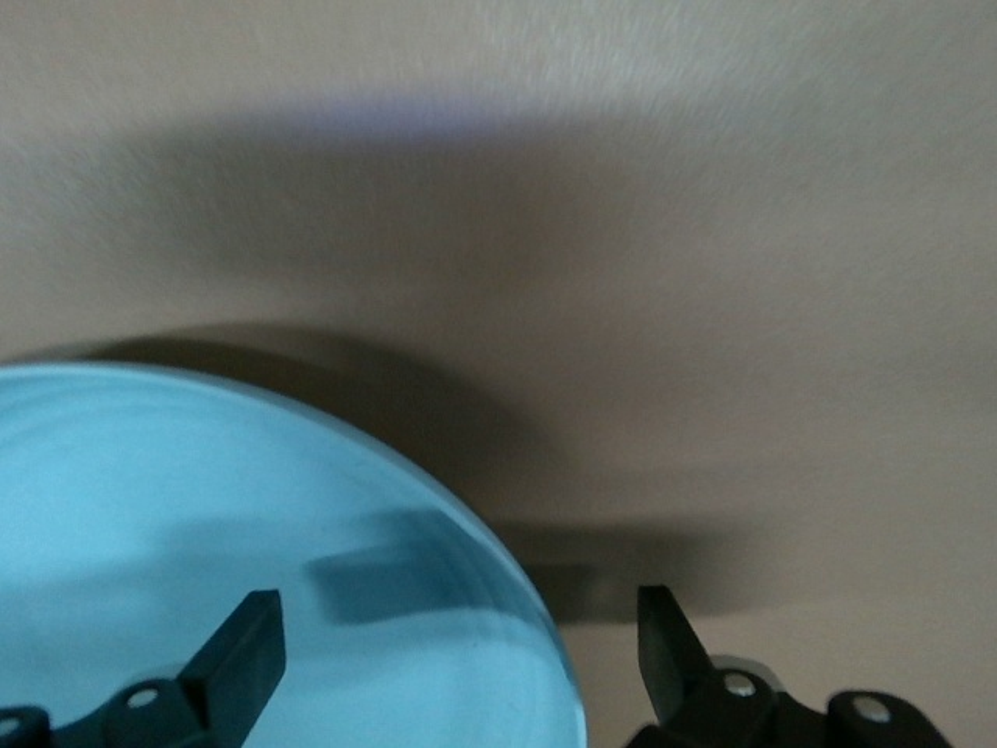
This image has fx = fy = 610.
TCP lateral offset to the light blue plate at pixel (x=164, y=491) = left by 7 centimetres
